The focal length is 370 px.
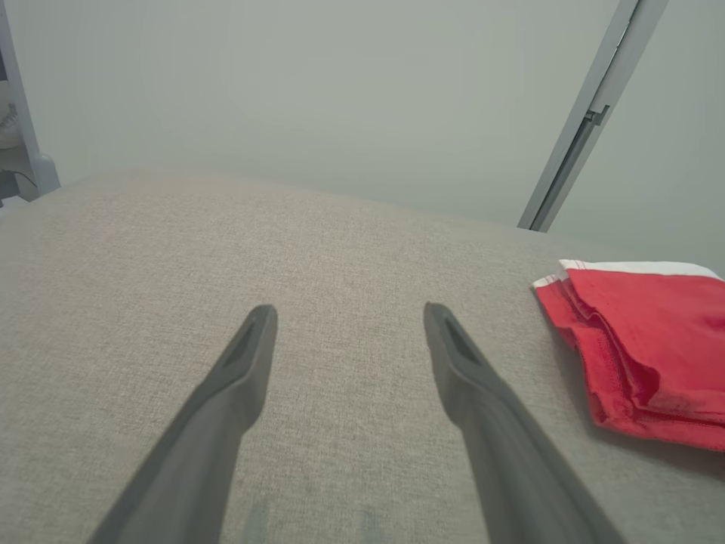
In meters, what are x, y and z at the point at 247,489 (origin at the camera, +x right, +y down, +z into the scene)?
(-0.050, 0.093, 0.154)

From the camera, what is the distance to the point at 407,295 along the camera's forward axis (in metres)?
0.279

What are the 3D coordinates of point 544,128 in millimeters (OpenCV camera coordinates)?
(314, -249, 654)

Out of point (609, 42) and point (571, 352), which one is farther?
point (609, 42)

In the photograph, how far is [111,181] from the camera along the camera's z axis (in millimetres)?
380

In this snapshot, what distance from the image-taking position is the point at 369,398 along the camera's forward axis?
19.9cm

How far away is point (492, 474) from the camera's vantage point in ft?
0.208

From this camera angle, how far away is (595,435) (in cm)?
20.4

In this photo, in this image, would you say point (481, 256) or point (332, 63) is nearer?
point (481, 256)

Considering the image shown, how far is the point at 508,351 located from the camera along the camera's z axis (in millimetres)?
247

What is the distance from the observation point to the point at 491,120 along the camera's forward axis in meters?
0.644

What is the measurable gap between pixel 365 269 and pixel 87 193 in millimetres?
284

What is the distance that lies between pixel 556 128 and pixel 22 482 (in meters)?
0.777

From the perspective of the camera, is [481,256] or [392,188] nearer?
[481,256]

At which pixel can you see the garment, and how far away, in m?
(666,341), 0.214 m

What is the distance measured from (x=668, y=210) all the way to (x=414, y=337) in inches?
30.19

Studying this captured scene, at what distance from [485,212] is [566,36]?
0.984 feet

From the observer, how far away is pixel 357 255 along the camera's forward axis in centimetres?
31.8
